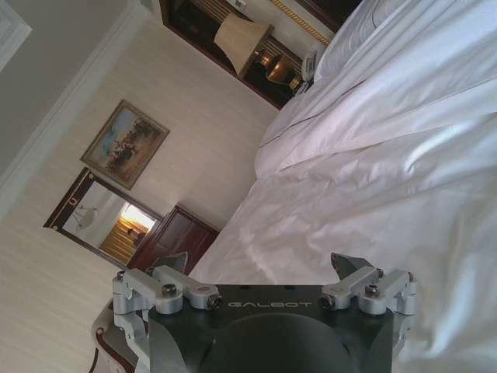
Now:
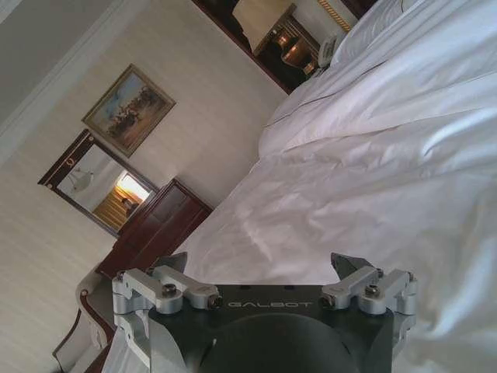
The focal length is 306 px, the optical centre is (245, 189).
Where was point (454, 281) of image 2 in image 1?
[444, 299]
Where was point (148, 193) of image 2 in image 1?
[153, 222]
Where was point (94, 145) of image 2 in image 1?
[94, 182]
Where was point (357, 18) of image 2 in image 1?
[334, 32]
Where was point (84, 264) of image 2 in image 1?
[96, 301]
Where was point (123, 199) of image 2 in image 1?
[129, 230]
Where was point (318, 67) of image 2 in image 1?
[302, 81]
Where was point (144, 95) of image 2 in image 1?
[138, 127]
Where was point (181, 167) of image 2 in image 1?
[182, 193]
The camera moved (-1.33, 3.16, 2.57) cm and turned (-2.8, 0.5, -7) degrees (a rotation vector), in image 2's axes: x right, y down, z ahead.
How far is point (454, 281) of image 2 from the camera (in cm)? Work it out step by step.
In image 1: (444, 299)
Lens distortion: small
With the camera's turn undone = (444, 299) rotated by (2.8, -0.5, 7) degrees = (423, 304)
Shift in x = 423 - 454 = -31 px
Pixels from centre = 423 - 245 = 178 px
Depth = (focal length * move right - pixels from centre * move ahead) / shift = (306 * (-1.33) - 178 * 2.57) / (-31) = (-406.98 - 457.46) / (-31) = -864.44 / (-31) = 27.9 cm
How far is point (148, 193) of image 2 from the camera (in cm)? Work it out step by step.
In image 1: (153, 222)
Lens distortion: small
With the camera's turn undone = (153, 222) rotated by (2.8, -0.5, 7) degrees = (148, 195)
Shift in y = 195 - 193 = 2 px, too small to triangulate
Depth ≈ 332.4 cm
